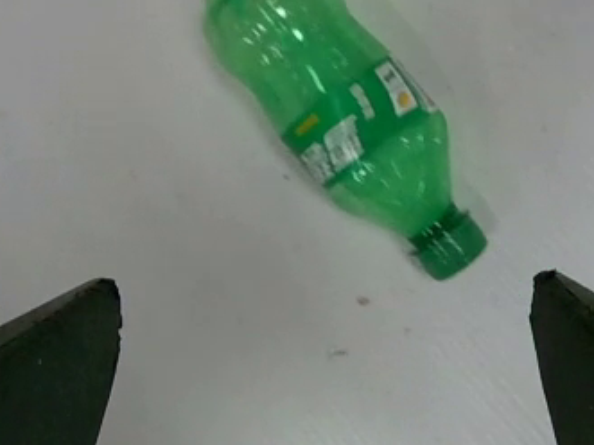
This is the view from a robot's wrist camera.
Input: So how far away from us is the point at 155,436 in this picture in centimeters?
Output: About 36.5cm
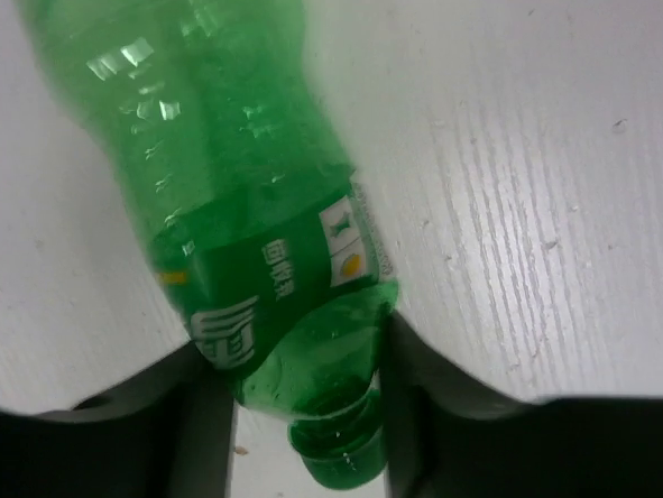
Input: So how far away from us is the point at 201,421 in this picture in centimeters?
Output: About 9.1cm
